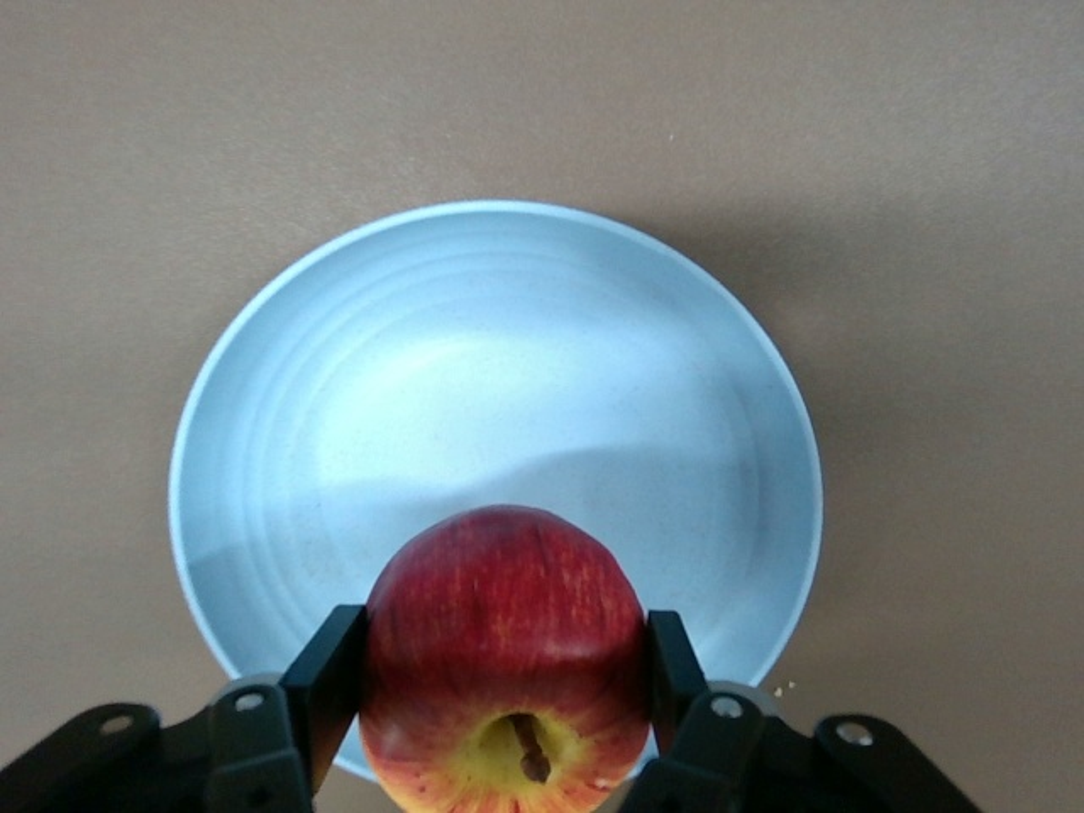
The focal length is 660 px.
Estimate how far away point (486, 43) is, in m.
0.19
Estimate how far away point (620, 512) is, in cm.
22.1
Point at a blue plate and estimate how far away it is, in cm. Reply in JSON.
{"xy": [461, 356], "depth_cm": 20.8}
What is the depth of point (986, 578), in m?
0.24
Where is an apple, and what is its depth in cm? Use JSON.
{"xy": [505, 703], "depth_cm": 13.0}
